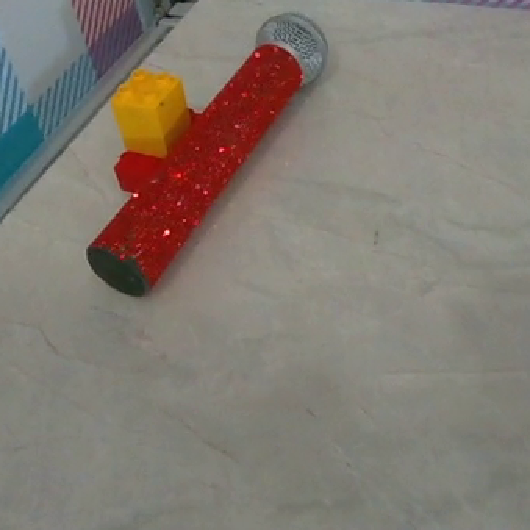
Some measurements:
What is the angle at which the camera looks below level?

50 deg

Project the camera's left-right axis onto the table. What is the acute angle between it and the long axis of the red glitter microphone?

61 deg

